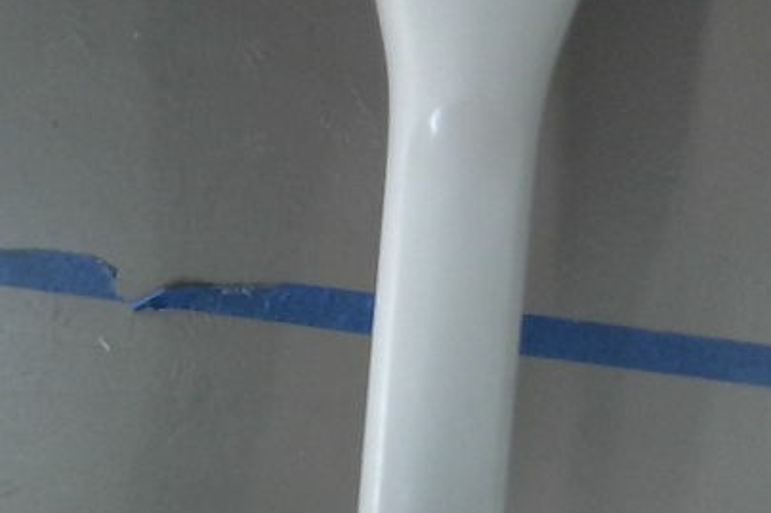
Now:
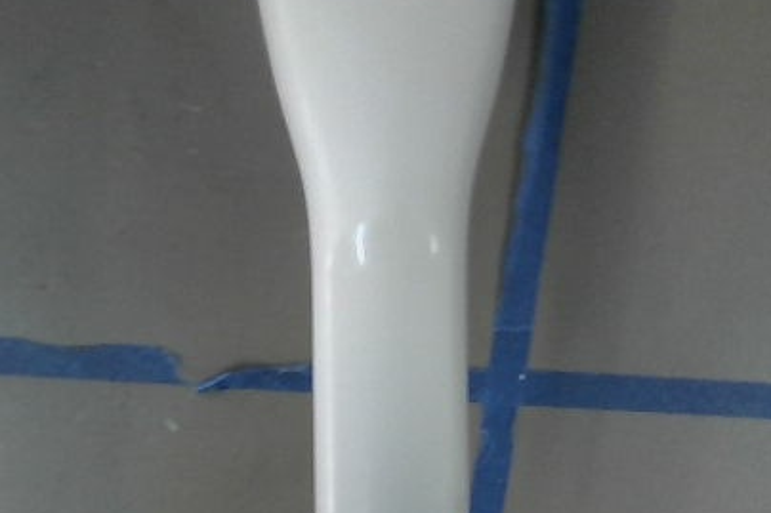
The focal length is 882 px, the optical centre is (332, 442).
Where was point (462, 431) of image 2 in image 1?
moved
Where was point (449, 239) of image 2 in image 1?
moved
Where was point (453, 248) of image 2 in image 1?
moved
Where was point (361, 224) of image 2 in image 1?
moved
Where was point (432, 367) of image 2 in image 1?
moved
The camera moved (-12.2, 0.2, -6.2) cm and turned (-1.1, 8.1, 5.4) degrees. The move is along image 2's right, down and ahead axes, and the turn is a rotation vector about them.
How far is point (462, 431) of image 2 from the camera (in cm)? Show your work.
In image 1: it moved, so can't triangulate
Estimated depth ~ 12.3 cm
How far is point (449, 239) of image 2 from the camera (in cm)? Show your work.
In image 1: it moved, so can't triangulate
Estimated depth ~ 11.8 cm
